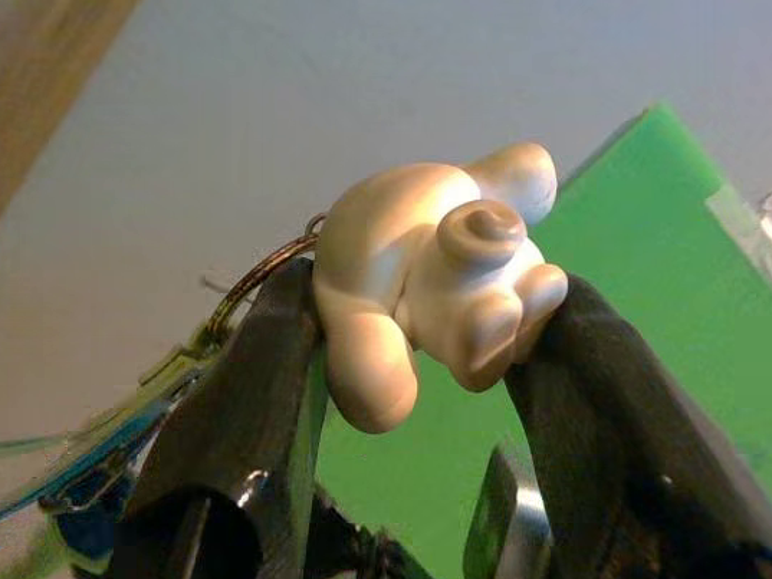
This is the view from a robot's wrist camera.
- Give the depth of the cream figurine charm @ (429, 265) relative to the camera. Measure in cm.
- It's about 8.4 cm away.
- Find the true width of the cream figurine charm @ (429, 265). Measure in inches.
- I'd put it at 1.4 in.
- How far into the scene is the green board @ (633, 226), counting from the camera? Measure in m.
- It's about 0.427 m away.
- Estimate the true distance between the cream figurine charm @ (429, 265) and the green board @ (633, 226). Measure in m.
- About 0.390 m, straight-line.
